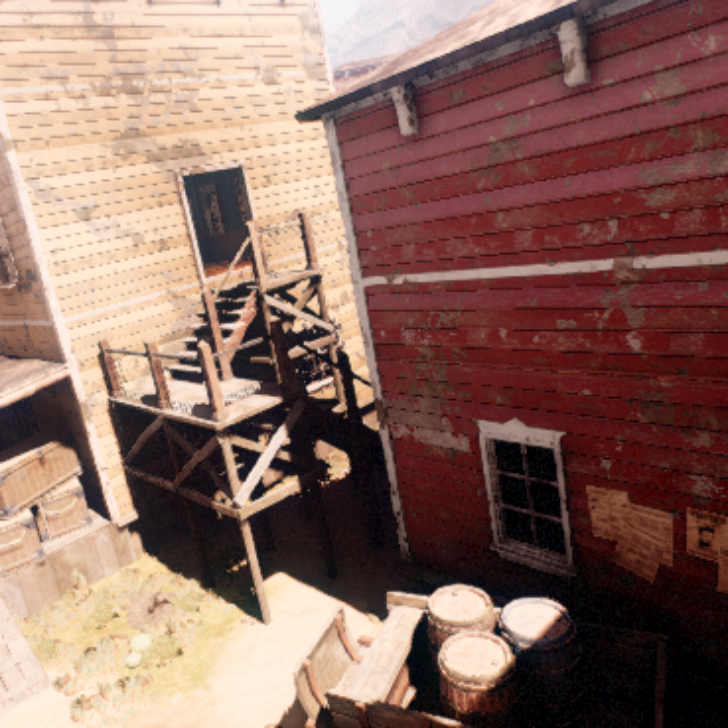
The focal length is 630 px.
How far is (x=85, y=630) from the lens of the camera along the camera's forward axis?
10011 mm

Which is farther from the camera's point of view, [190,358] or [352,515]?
[352,515]

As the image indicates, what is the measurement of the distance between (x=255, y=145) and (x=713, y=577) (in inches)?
449

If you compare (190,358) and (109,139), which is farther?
(109,139)

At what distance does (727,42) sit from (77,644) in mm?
11038

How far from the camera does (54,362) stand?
37.1 ft

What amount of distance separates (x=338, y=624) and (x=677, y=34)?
6.38 meters

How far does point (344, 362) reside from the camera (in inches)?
418

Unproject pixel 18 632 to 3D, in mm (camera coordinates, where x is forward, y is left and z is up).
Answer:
(9456, 5611, -4366)

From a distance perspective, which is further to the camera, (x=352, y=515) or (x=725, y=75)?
(x=352, y=515)

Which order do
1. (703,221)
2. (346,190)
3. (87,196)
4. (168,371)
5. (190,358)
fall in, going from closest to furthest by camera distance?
(703,221)
(346,190)
(190,358)
(87,196)
(168,371)

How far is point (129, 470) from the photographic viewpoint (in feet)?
37.9

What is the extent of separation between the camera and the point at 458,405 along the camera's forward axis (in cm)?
764

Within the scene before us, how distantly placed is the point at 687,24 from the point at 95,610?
11.1 m

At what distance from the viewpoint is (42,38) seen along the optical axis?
10.2 metres

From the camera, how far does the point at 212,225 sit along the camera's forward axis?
20049 mm

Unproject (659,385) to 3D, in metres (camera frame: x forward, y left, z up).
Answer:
(6.05, -2.51, -0.19)

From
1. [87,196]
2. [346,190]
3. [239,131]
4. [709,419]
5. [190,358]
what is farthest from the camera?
[239,131]

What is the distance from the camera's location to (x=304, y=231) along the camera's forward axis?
12335 millimetres

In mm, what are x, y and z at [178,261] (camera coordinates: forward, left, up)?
(12437, 3832, 2100)

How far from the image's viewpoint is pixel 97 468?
1139 centimetres

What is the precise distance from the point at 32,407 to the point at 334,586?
26.5 ft

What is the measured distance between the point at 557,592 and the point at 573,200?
4.30 metres
